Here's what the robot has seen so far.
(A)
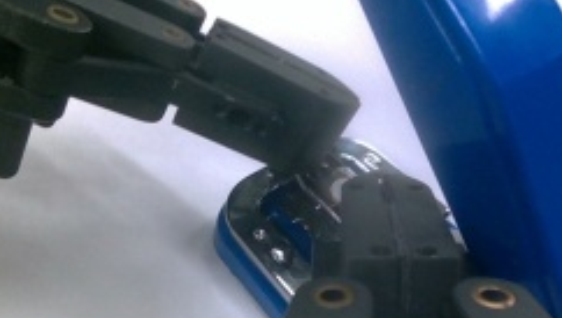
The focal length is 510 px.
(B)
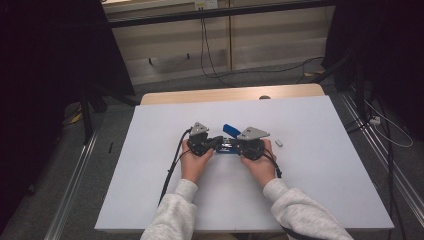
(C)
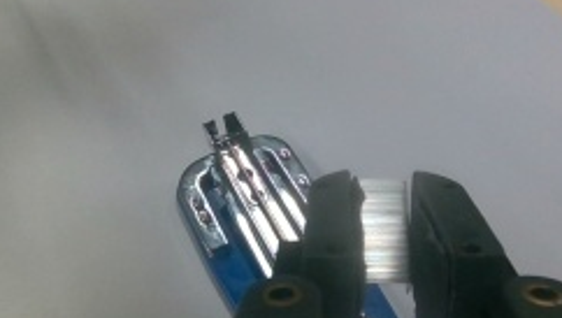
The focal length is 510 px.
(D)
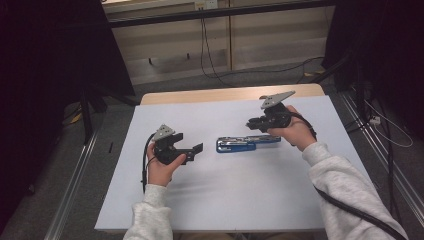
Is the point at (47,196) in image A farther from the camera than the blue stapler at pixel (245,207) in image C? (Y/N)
N
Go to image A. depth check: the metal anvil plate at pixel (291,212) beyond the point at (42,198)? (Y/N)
N
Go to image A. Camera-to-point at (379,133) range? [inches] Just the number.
7.5
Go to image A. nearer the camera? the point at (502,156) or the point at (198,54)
point at (502,156)
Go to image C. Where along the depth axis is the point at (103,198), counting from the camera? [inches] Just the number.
9.6
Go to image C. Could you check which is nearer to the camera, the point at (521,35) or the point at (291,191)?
point at (291,191)
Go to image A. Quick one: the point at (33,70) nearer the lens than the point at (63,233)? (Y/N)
Y
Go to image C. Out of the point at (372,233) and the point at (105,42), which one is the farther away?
point at (105,42)
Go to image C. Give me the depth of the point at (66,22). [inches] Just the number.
13.0
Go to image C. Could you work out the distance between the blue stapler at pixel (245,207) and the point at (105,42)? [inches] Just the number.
6.5
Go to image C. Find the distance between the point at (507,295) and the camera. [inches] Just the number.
2.5
